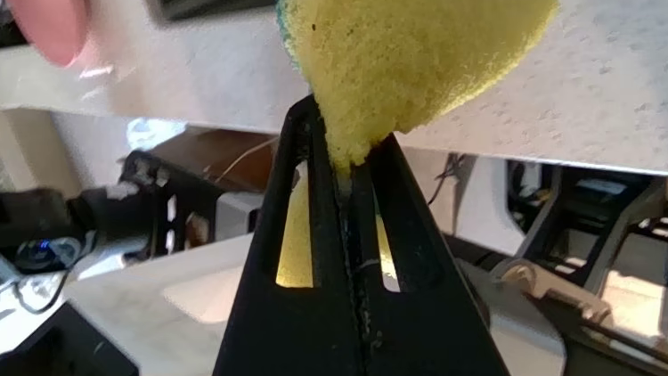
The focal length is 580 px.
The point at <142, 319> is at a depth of 0.354 m.
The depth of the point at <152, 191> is 0.699 m.
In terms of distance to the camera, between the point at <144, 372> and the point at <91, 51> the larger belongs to the point at <91, 51>.
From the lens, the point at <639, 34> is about 0.266 m away.
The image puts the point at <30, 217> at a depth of 0.580 m.
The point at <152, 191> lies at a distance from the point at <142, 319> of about 0.370 m.
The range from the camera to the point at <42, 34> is 0.676 m.
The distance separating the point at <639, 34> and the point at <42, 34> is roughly 0.661 m.
